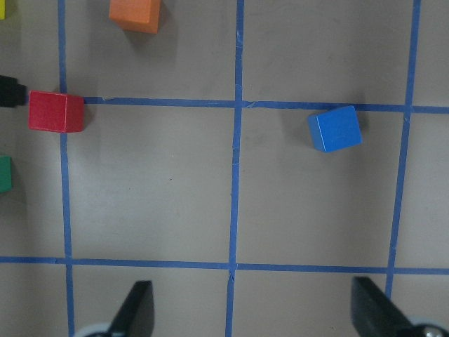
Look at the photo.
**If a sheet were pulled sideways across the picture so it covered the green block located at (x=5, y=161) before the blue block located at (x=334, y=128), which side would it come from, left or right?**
left

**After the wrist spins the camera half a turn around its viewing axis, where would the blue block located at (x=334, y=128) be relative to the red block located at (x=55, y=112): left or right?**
left

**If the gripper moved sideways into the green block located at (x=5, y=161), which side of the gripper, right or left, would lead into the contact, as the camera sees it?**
left

